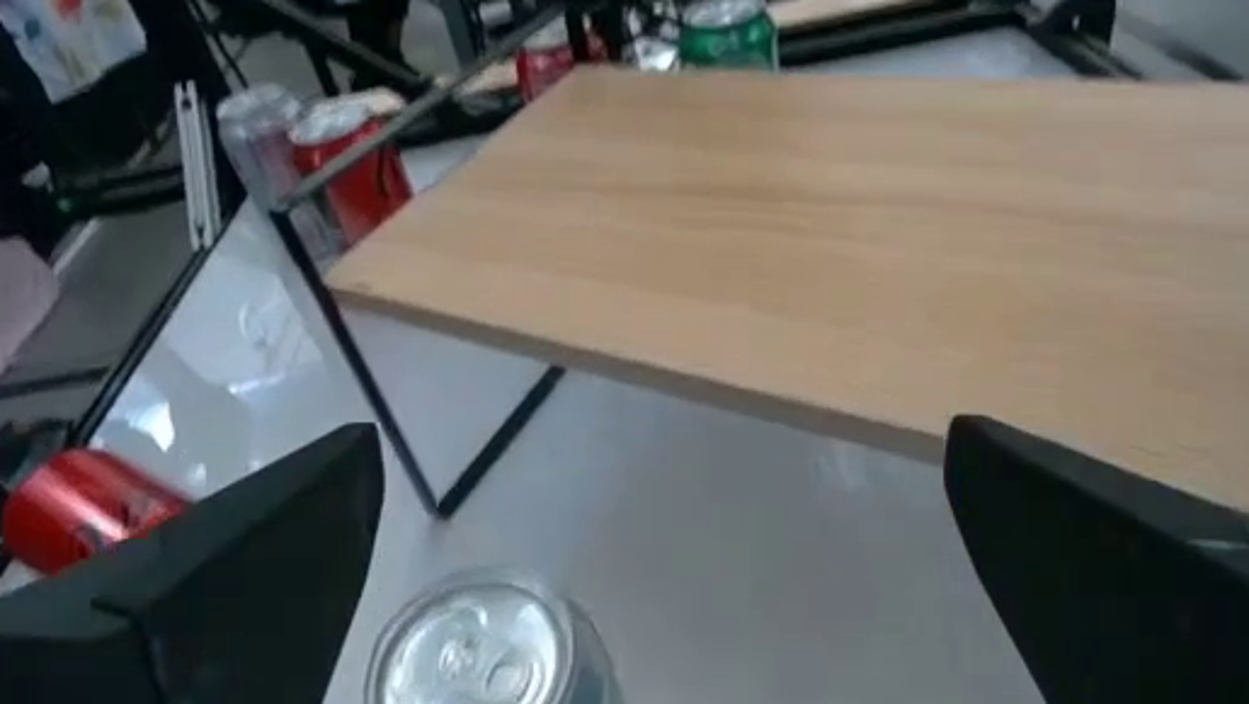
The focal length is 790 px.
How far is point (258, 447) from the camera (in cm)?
46.6
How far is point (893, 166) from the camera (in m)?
0.28
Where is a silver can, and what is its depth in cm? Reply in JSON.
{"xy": [493, 690], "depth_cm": 18.6}
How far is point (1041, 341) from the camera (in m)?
0.20
